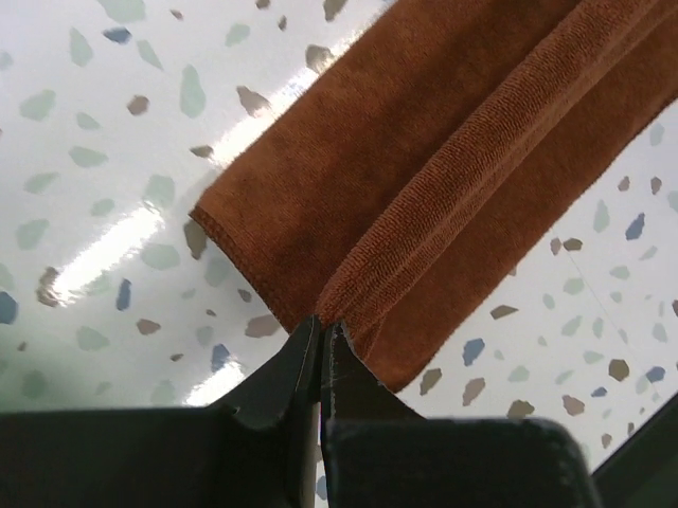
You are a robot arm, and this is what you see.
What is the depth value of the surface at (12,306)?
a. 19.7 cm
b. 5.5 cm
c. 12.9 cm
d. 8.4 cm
a
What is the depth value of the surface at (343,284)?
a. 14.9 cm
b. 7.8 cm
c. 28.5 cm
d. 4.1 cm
a
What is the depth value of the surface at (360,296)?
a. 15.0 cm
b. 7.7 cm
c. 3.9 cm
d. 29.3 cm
a
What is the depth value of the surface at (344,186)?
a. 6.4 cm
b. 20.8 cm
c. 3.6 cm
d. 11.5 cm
b
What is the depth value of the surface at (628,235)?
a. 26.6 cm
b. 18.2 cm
a
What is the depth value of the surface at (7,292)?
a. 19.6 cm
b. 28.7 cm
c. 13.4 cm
a
